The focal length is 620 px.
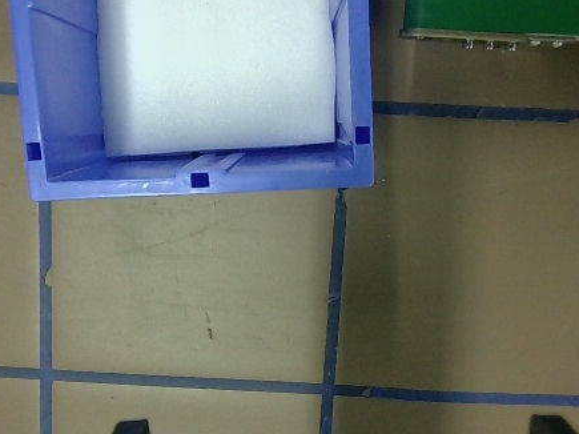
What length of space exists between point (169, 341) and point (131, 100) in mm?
203

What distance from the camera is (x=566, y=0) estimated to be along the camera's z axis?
403 millimetres

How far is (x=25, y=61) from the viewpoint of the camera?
0.346 meters

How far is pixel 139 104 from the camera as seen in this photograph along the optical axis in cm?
45.3

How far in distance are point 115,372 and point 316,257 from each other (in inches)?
7.79

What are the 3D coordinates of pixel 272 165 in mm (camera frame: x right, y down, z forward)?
(-11, -32, 386)

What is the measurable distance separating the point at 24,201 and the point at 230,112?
19.1cm

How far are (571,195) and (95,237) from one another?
38.7cm

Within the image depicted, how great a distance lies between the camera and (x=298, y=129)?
45.4 centimetres

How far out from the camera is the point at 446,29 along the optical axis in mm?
407

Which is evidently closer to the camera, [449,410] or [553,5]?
[553,5]

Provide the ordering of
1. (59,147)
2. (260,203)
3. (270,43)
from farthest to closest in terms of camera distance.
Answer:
(260,203) > (270,43) > (59,147)

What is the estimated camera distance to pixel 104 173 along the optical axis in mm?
392

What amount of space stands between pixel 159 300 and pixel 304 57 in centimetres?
23.0

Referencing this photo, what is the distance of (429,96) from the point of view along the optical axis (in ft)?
1.584

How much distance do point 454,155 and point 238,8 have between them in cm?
20.1

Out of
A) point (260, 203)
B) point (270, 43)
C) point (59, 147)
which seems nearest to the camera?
point (59, 147)

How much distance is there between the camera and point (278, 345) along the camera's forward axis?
1.700 feet

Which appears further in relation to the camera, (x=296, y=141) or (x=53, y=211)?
(x=53, y=211)

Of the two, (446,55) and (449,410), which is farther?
(449,410)

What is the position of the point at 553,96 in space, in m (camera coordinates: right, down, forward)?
(0.206, -0.094, 0.481)

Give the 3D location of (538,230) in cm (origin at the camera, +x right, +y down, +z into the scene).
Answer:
(20.1, 1.1, 49.9)

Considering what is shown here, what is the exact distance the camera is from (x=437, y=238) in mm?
501
